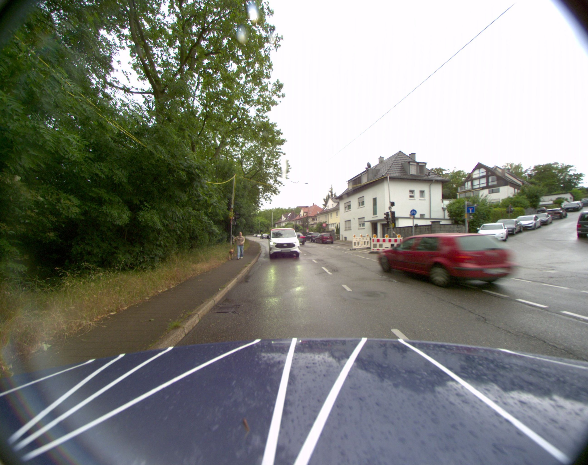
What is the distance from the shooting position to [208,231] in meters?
9.70

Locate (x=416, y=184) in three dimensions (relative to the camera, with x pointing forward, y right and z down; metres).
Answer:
(24.66, 14.53, -6.03)

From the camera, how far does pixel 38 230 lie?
11.4 feet

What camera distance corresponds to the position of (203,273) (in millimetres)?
7834

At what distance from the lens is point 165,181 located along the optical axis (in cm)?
579

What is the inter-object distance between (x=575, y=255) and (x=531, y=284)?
11708 mm

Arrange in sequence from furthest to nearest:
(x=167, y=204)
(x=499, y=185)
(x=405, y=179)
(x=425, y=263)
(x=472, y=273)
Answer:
(x=499, y=185)
(x=405, y=179)
(x=167, y=204)
(x=425, y=263)
(x=472, y=273)

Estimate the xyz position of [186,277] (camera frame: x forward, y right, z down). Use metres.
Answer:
(6.73, -3.55, 1.40)

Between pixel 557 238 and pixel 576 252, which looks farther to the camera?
pixel 557 238

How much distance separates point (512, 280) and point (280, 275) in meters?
6.44

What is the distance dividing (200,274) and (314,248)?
13.9 meters

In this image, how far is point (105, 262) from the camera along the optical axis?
5738 millimetres

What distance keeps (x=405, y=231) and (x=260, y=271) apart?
543 inches

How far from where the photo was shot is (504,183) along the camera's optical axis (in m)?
47.5

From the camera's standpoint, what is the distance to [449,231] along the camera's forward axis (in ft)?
46.8

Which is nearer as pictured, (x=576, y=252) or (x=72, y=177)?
(x=72, y=177)

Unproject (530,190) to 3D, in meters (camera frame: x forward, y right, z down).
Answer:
(34.90, 39.80, -7.48)

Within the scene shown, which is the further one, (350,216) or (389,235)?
(350,216)

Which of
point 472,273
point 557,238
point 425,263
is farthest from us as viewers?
point 557,238

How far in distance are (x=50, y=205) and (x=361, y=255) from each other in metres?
14.1

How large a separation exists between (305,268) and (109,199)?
23.7 feet

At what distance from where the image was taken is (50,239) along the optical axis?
14.0 feet

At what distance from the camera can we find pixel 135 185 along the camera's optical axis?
18.4 ft
